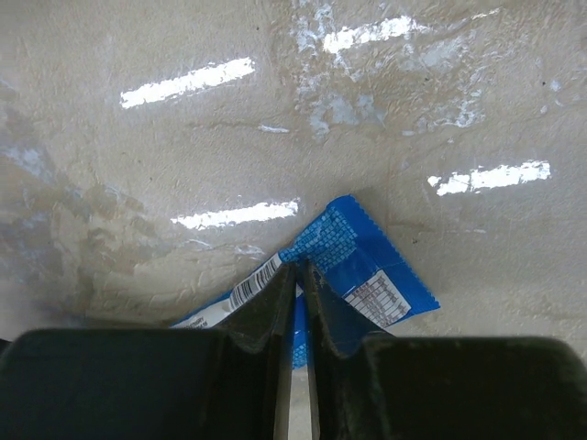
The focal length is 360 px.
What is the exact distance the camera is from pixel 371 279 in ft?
0.493

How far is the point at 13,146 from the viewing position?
180 millimetres

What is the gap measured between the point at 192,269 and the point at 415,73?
0.135m

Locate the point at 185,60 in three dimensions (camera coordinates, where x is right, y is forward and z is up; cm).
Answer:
(-4.7, 14.6, 6.8)

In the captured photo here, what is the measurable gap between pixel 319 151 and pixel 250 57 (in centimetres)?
4.6

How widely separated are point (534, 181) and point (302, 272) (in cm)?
9.5

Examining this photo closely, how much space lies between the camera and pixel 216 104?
5.91 inches

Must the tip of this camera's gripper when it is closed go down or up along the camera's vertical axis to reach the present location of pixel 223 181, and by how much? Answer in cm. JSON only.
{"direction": "up", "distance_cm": 3.8}

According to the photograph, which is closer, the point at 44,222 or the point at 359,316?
the point at 359,316

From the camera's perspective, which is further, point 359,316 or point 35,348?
point 359,316

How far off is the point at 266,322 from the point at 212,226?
0.286ft

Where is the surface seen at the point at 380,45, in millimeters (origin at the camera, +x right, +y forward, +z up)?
(29, 130, 65)

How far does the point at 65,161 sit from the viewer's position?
0.176 m

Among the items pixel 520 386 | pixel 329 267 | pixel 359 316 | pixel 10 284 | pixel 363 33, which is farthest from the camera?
pixel 10 284

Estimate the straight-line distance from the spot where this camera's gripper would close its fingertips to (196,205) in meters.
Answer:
0.059

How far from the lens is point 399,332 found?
7.6 centimetres

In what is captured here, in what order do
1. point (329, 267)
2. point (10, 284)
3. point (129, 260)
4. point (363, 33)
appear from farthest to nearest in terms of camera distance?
point (10, 284), point (129, 260), point (329, 267), point (363, 33)

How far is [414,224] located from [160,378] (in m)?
0.130

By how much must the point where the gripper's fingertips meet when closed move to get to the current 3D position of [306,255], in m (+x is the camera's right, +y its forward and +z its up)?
(0.004, 0.006, 0.005)

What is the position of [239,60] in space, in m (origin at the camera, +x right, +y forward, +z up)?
(-0.024, 0.142, 0.065)

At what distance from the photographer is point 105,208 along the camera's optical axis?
0.182m

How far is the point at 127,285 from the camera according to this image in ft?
0.650

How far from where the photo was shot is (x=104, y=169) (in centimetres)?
17.3

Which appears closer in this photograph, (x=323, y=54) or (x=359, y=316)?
(x=359, y=316)

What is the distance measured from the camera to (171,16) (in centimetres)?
14.1

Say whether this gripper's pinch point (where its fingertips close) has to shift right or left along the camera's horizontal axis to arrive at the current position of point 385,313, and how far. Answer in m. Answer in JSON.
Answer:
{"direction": "right", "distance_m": 0.038}

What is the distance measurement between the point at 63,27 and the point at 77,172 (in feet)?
0.210
